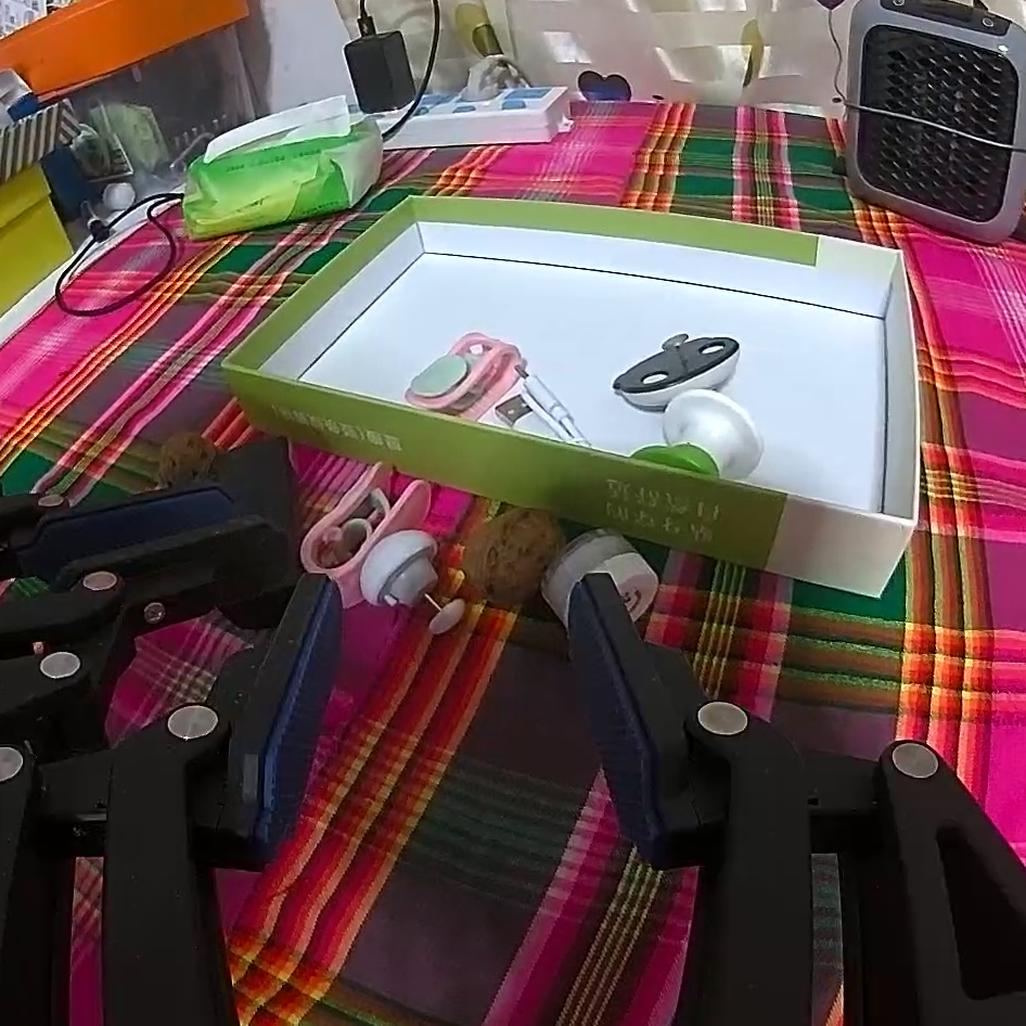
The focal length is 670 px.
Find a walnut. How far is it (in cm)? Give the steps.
Position in the image: (514, 553)
Endpoints: (482, 601), (535, 510)
Apparent span = sqrt((535 - 482)^2 + (601 - 510)^2) = 105 px
Real span: about 2.9 cm
Distance = focal length * real span / apparent span = 670 * 2.9 / 105 = 18.5 cm
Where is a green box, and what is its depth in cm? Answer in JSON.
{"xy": [832, 538], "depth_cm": 15.6}
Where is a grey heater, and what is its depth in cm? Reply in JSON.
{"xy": [940, 127], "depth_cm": 25.9}
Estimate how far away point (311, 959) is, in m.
0.120
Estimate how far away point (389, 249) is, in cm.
32.9
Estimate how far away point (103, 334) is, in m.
0.377
